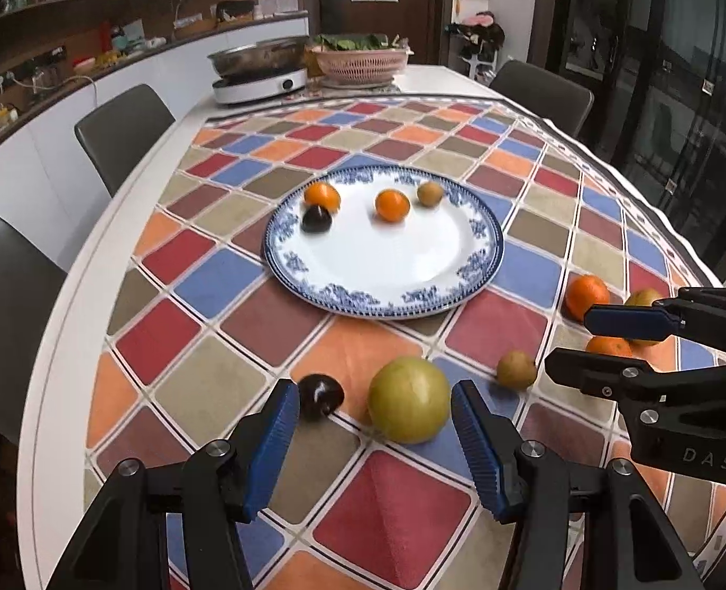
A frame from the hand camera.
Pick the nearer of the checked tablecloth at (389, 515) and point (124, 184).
The checked tablecloth at (389, 515).
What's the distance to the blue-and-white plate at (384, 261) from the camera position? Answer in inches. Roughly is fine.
11 inches.
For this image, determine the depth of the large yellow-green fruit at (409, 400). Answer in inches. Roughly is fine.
6 inches.
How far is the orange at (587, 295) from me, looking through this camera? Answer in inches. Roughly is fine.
8 inches.
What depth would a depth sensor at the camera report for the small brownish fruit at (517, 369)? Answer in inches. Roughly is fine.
7 inches.
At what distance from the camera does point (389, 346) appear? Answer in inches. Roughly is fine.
9 inches.
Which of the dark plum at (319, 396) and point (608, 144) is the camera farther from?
Point (608, 144).
